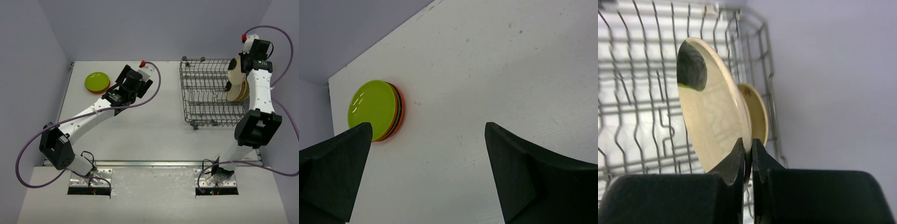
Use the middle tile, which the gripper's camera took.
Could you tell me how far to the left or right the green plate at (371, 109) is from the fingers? left by 0.15 metres
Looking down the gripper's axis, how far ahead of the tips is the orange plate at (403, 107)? 0.21 metres
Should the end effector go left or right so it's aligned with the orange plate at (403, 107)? left
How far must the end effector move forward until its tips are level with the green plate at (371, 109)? 0.22 metres
